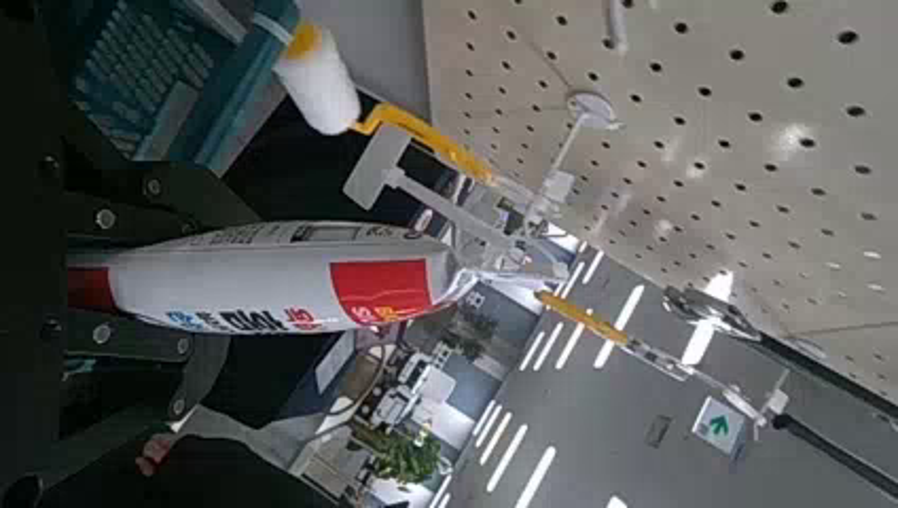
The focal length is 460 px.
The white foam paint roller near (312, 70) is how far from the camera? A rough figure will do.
around 277 millimeters
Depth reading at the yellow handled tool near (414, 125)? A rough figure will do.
around 305 millimeters
